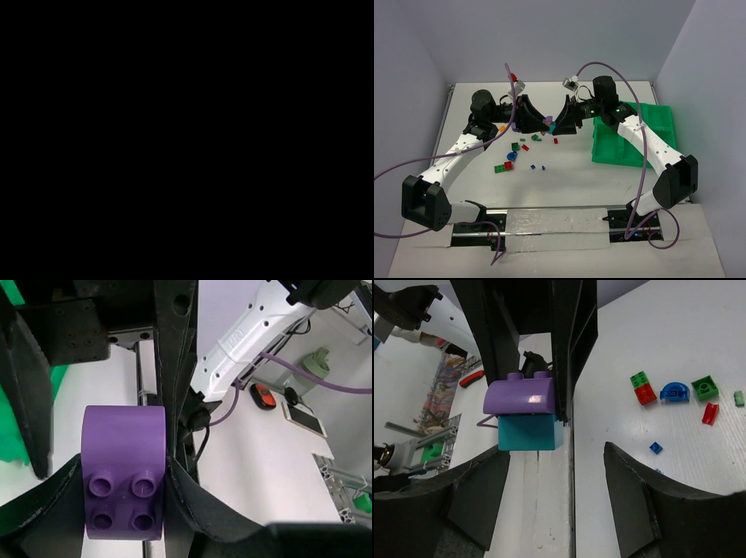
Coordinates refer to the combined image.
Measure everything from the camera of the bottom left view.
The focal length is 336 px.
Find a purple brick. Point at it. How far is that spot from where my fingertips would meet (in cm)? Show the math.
Where the fingertips would meet: pixel (124, 461), depth ≈ 14.9 cm
Purple brick: pixel (124, 464), depth ≈ 12.5 cm
Forward = object depth − fingertip depth = 12.5 − 14.9 = -2.4 cm
Right of the fingertips ≈ 0.1 cm
Down from the fingertips ≈ -0.2 cm
Total distance = √(forward² + right² + down²) = √((-2.4)² + 0.1² + (-0.2)²) = 2.4 cm
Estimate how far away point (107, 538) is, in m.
0.14
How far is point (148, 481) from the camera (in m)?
0.13
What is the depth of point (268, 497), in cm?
70.9
